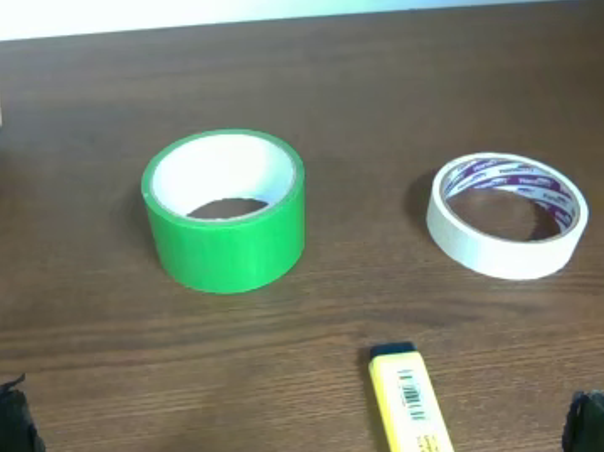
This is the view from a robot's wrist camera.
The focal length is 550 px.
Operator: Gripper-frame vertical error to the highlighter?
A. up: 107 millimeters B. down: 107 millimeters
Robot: B
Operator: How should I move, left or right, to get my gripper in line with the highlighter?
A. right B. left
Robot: A
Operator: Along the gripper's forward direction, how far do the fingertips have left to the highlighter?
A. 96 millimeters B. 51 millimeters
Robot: A
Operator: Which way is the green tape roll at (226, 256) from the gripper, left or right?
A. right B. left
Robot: B
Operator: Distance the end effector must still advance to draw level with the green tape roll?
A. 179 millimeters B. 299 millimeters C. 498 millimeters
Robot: A
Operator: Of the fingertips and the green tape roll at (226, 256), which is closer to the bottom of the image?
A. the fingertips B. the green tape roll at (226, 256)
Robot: A
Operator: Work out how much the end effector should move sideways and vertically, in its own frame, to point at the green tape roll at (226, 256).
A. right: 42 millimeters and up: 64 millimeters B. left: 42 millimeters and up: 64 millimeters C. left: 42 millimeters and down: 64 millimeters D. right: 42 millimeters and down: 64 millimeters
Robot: C
